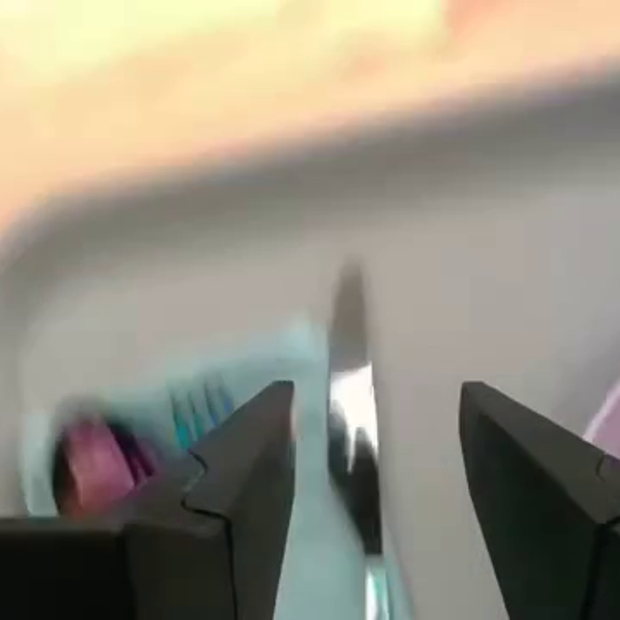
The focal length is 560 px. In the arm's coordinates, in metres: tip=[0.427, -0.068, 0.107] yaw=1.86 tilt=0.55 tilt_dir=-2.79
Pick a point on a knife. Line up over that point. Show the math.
Knife: pixel (352, 407)
Where the gripper would land: (373, 419)
Offset right in the picture ~ -0.008 m
Offset up in the picture ~ 0.005 m
Picture right, in the arm's axes = (cos(yaw), sin(yaw)) = (cos(1.86), sin(1.86)) = (-0.285, 0.958)
Picture up, in the arm's axes = (-sin(yaw), cos(yaw)) = (-0.958, -0.285)
Move = offset right * picture right + offset up * picture up = -0.008 * (-0.285, 0.958) + 0.005 * (-0.958, -0.285) = (-0.003, -0.009) m
Target = tip + move = (0.427, -0.068) + (-0.003, -0.009) = (0.424, -0.077) m
Distance to move = sqrt((-0.003)**2 + (-0.009)**2) = 0.009 m
Already lined up (within 0.02 m)? 0.009 < 0.02, so yes
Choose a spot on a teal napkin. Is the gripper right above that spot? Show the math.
Teal napkin: pixel (321, 591)
Where the gripper would land: (373, 419)
Offset right in the picture ~ -0.019 m
Offset up in the picture ~ -0.062 m
Picture right, in the arm's axes = (cos(yaw), sin(yaw)) = (cos(1.86), sin(1.86)) = (-0.285, 0.958)
Picture up, in the arm's axes = (-sin(yaw), cos(yaw)) = (-0.958, -0.285)
Move = offset right * picture right + offset up * picture up = -0.019 * (-0.285, 0.958) + (-0.062) * (-0.958, -0.285) = (0.065, -0.001) m
Target = tip + move = (0.427, -0.068) + (0.065, -0.001) = (0.492, -0.069) m
Distance to move = sqrt(0.065**2 + (-0.001)**2) = 0.065 m
Lined up (within 0.02 m)? 0.065 >= 0.02, so no
